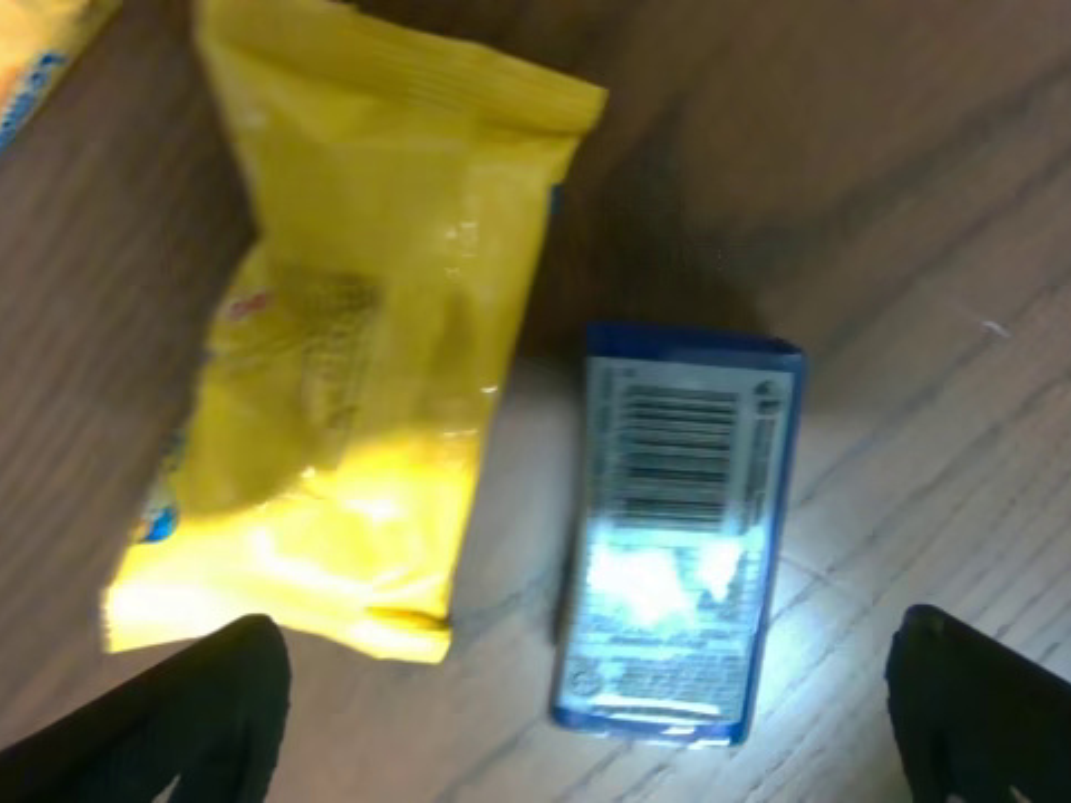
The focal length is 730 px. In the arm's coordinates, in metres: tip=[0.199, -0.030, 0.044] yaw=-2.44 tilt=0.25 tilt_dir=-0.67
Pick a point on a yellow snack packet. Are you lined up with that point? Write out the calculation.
Yellow snack packet: pixel (404, 134)
Going straight down, the gripper lands at: (590, 560)
Gap right in the picture ≈ -0.031 m
Gap up in the picture ≈ 0.073 m
Picture right, in the arm's axes = (cos(yaw), sin(yaw)) = (cos(-2.44), sin(-2.44)) = (-0.764, -0.645)
Picture up, in the arm's axes = (-sin(yaw), cos(yaw)) = (0.645, -0.764)
Move = gap right × picture right + gap up × picture up = -0.031 × (-0.764, -0.645) + 0.073 × (0.645, -0.764) = (0.071, -0.036) m
Target = tip + move = (0.199, -0.030) + (0.071, -0.036) = (0.270, -0.066) m
Distance to move = √(0.071² + (-0.036)²) = 0.080 m
Lined up (within 0.02 m)? 0.080 ≥ 0.02, so no
